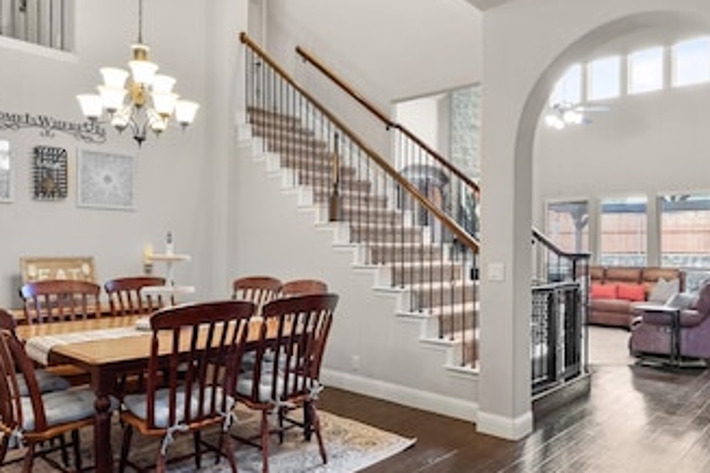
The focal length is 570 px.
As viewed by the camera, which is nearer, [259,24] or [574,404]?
[574,404]

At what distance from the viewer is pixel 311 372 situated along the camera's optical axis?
11.1 feet

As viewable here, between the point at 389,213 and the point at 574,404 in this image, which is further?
the point at 389,213

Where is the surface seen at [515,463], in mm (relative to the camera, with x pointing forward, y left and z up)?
(3443, -986, -1390)

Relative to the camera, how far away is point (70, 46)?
216 inches

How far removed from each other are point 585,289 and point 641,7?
305cm

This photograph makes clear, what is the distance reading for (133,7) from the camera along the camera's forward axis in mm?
5851

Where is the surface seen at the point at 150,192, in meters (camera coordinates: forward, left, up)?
(5.88, 2.08, 0.45)

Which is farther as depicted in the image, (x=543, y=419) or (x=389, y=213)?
(x=389, y=213)

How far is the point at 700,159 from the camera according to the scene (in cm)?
919

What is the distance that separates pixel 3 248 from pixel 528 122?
4364 mm

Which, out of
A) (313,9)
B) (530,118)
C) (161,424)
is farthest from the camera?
(313,9)

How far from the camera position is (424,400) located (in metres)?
4.52

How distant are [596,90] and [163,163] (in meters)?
8.07

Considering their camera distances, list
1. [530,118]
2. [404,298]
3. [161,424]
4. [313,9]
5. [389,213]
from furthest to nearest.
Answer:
1. [313,9]
2. [389,213]
3. [404,298]
4. [530,118]
5. [161,424]

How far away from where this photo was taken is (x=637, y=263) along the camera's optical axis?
393 inches

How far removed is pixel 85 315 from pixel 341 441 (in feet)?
6.98

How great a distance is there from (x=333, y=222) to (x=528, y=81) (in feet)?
7.29

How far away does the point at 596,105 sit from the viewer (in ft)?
33.9

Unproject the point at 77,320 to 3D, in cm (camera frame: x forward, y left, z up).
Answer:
(424, 204, -62)

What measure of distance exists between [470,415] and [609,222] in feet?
24.2

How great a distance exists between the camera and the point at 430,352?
451 cm

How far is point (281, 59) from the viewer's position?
8748mm
